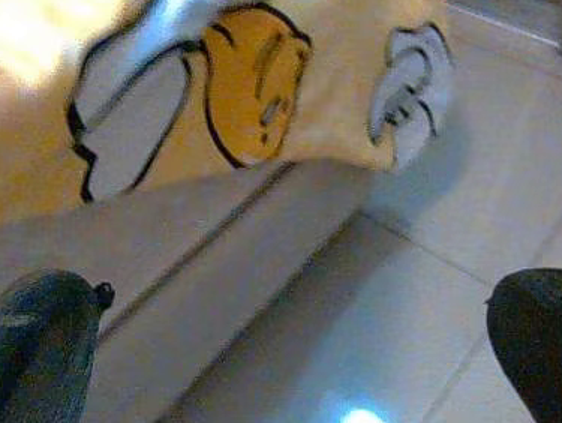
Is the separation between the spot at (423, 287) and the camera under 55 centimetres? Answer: no
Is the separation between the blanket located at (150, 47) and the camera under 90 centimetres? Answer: yes
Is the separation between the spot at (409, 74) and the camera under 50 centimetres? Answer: no
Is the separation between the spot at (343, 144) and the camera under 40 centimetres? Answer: no
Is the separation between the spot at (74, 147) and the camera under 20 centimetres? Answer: no
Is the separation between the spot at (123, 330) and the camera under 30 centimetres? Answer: no
